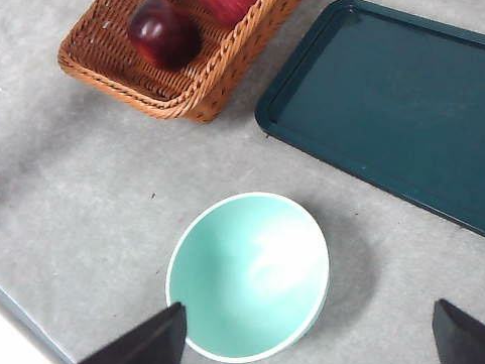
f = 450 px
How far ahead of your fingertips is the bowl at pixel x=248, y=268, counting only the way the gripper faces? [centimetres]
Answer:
22.7 centimetres.
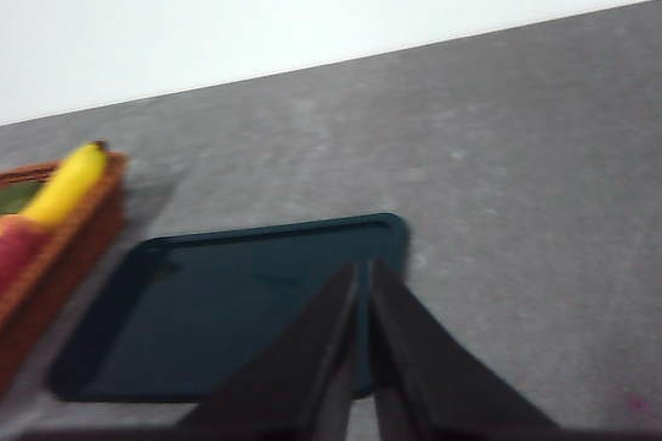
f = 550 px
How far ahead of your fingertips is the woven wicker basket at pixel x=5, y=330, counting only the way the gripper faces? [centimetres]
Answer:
23.3 centimetres.
